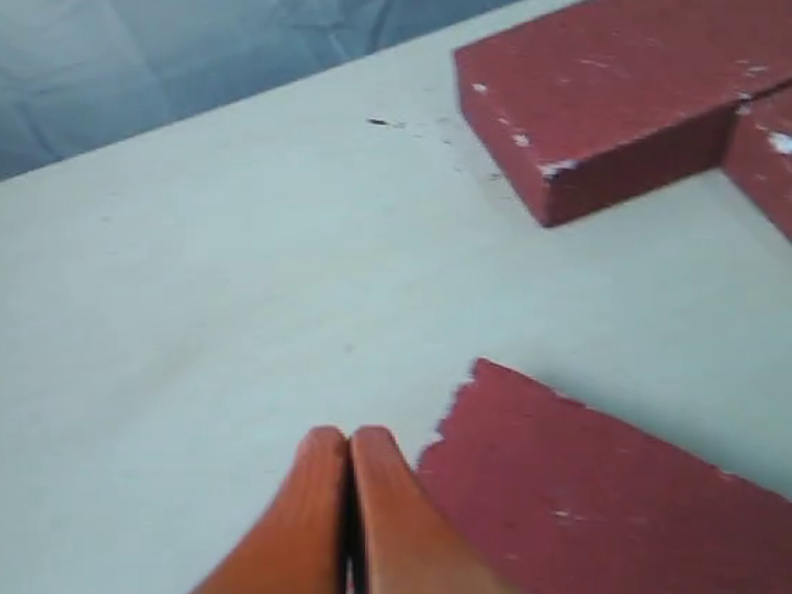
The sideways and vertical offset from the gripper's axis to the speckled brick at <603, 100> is 0.15 m to the right and 0.04 m up.
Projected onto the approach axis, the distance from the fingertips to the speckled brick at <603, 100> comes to 0.31 m.
